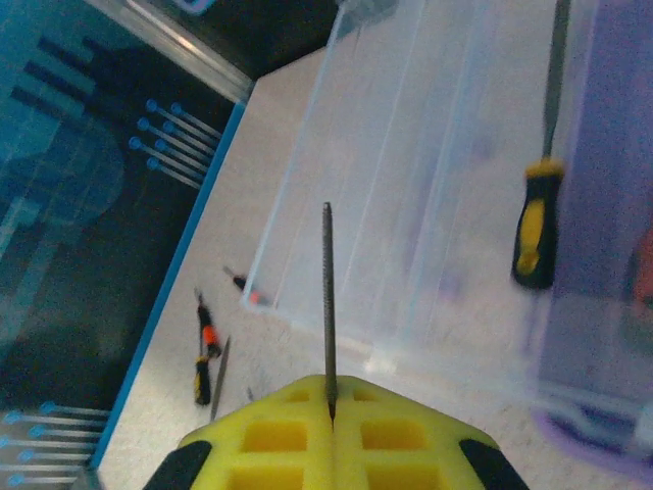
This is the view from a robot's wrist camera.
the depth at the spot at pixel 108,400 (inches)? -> Depth: 27.0 inches.
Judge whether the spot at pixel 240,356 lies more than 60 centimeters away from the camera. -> no
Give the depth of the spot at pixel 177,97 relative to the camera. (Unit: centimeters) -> Looks like 72.2 centimeters.
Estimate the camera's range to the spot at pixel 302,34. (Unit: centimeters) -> Depth: 60.5 centimeters.
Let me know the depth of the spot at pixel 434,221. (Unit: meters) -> I'd estimate 0.163 meters.
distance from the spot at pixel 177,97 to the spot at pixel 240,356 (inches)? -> approx 20.2 inches
